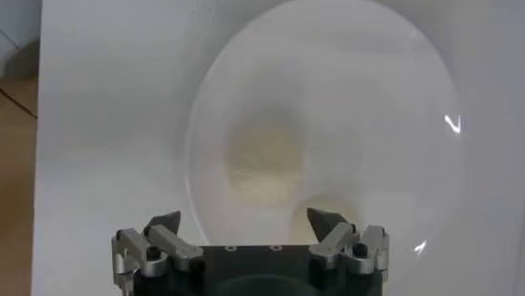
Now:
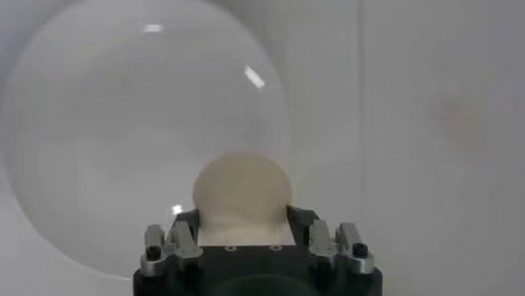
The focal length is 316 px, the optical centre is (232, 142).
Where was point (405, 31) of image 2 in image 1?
out of view
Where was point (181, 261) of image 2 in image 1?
on the gripper
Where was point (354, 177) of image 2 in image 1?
[516, 233]
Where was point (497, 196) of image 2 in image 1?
out of view
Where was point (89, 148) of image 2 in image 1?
[256, 152]
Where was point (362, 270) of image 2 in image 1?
on the gripper
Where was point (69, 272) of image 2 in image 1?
hidden
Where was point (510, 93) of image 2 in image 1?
out of view
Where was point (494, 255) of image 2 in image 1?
out of view
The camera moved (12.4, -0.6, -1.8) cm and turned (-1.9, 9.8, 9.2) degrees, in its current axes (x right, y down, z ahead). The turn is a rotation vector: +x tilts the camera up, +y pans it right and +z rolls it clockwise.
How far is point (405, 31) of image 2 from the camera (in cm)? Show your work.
Match in image 1: out of view, so can't triangulate
Estimated depth: about 51.8 cm
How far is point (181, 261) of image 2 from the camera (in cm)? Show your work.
Match in image 1: it moves with the camera, so can't triangulate
Estimated depth: about 15.0 cm
